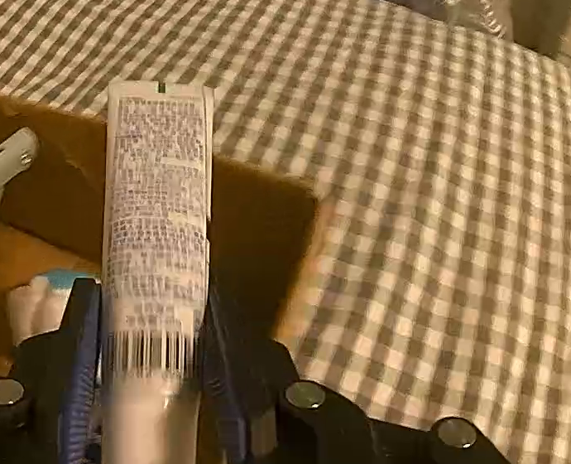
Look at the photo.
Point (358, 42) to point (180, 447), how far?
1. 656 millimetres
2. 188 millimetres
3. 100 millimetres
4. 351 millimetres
4
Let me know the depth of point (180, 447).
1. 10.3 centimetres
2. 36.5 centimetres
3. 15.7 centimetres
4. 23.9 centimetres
1
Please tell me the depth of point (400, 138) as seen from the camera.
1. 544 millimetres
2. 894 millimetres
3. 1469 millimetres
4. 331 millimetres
4
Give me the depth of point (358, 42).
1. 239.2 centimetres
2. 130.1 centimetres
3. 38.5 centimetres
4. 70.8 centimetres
3
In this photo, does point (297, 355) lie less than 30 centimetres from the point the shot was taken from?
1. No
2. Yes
2
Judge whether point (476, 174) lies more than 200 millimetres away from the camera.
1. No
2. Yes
2
